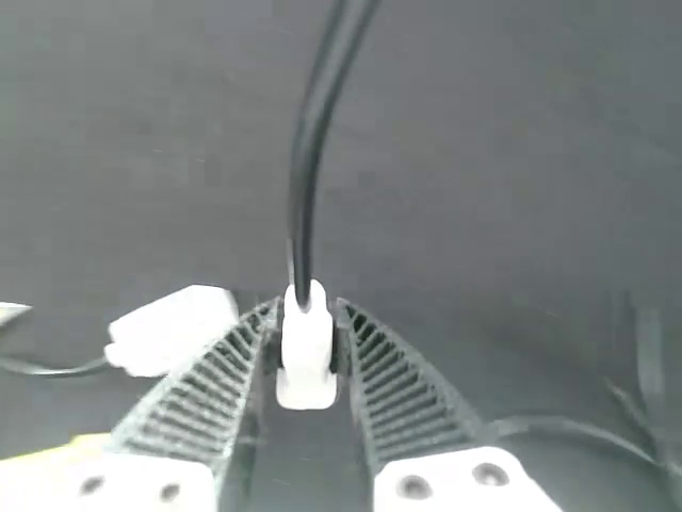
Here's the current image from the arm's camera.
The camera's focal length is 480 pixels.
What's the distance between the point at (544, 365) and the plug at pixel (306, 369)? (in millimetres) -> Best guess: 157 mm.
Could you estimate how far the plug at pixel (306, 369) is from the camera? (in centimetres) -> Approximately 12.2 cm.
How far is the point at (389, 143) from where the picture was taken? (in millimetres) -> It's roughly 262 mm from the lens.
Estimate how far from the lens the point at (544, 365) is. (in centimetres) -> I'd say 23.4 cm.
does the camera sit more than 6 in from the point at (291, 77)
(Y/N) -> Y
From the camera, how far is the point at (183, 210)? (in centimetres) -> Somewhere near 26.0 cm.
